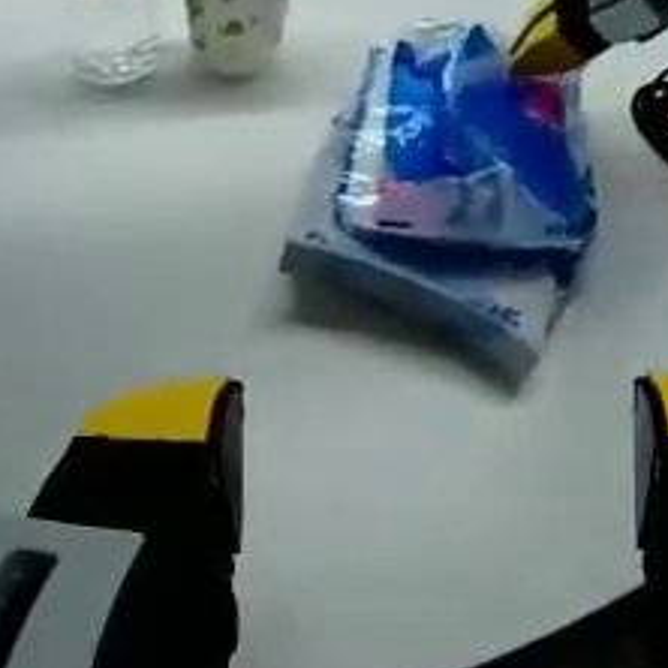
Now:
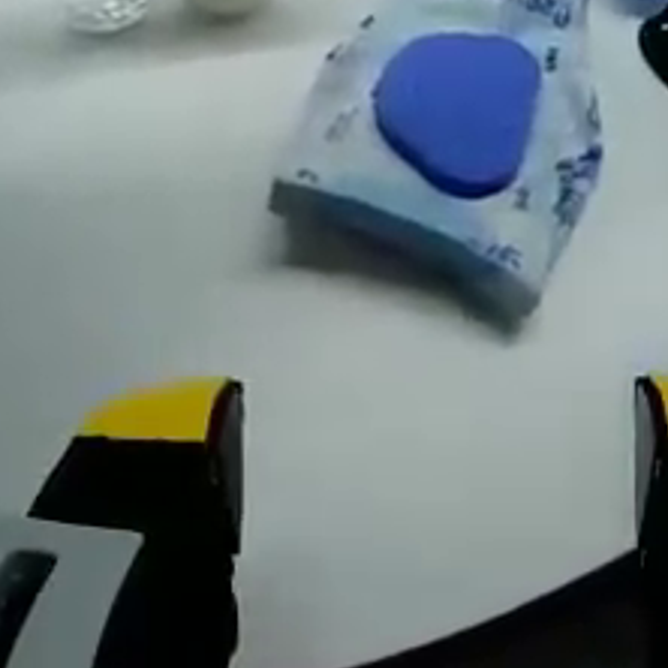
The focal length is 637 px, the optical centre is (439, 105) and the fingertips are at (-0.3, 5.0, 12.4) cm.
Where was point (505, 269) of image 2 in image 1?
[505, 330]
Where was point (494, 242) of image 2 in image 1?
[495, 303]
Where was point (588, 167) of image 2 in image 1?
[583, 231]
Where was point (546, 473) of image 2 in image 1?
[544, 526]
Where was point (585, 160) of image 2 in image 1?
[580, 225]
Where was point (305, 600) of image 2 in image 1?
[307, 637]
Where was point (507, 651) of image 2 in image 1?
out of view
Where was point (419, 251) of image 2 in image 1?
[423, 311]
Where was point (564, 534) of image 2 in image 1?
[564, 579]
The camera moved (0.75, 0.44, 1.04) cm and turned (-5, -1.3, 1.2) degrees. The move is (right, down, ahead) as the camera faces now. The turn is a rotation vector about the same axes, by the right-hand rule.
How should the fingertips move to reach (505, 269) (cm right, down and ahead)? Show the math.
Same point in image 1: (505, 330)
Lens distortion: too large to triangulate
Estimated depth: about 21.2 cm
Right of the camera: about 2.3 cm
Down from the camera: about 5.6 cm
Offset = (right, down, depth) - fingertips = (2.3, 5.6, 21.2) - (-0.3, 5.0, 12.4) = (2.6, 0.6, 8.8) cm
Between the fingers? no
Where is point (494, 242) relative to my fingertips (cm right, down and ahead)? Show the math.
Same point in image 1: (495, 303)
Lens distortion: small
Without the rotation = (495, 303) rotated by (5, 1.3, -1.2) degrees = (512, 243)
Disparity in x = 512 - 494 = 18 px
Pixels from centre = 512 - 439 = 73 px
Depth = (focal length * move right - pixels from centre * move ahead) / disparity = (637 * 0.75 - 73 * 1.04) / 18 = (477.75 - 75.92) / 18 = 401.83 / 18 = 22.3 cm
Right of the camera = (x - centre x) * depth / focal length = (494 - 439) * 22.3 / 637 = 1.9 cm
Down from the camera = (y - centre y) * depth / focal length = (242 - 105) * 22.3 / 637 = 4.8 cm
Offset = (right, down, depth) - fingertips = (1.9, 4.8, 22.3) - (-0.3, 5.0, 12.4) = (2.2, -0.2, 9.9) cm
Between the fingers? no
